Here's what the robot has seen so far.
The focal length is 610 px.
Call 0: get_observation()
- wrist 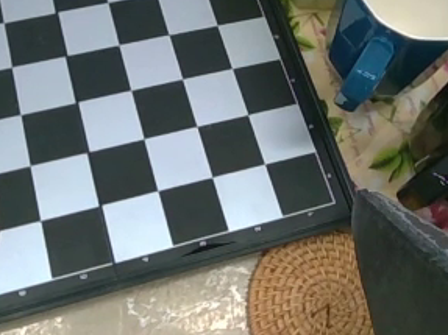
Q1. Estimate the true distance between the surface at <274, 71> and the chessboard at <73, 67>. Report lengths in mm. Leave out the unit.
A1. 136

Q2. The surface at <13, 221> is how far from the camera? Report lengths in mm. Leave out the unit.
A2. 365

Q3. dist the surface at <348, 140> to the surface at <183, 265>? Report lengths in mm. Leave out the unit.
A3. 147

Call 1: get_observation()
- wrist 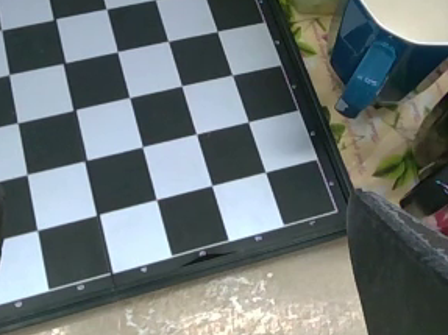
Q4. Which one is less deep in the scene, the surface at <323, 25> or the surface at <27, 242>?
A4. surface at <27, 242>

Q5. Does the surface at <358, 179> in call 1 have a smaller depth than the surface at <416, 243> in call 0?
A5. No

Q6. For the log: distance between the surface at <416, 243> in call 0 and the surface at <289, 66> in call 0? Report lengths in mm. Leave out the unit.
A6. 323

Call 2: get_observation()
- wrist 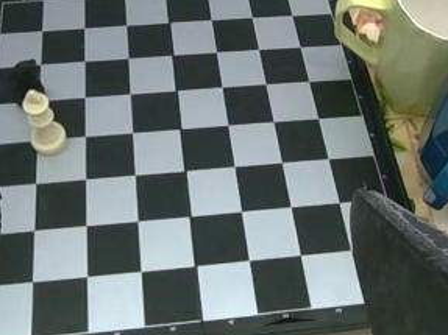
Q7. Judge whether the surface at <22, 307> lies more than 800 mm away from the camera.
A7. No

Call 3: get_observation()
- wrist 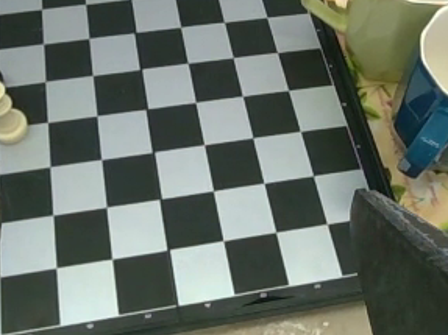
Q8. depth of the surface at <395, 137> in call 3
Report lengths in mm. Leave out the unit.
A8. 467

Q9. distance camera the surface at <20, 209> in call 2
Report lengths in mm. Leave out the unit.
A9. 424

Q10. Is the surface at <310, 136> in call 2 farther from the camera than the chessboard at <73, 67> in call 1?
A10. Yes

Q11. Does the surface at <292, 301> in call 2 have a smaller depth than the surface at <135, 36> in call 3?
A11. Yes

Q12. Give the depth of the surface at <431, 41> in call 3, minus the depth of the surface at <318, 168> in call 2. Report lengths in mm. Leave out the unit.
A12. -79

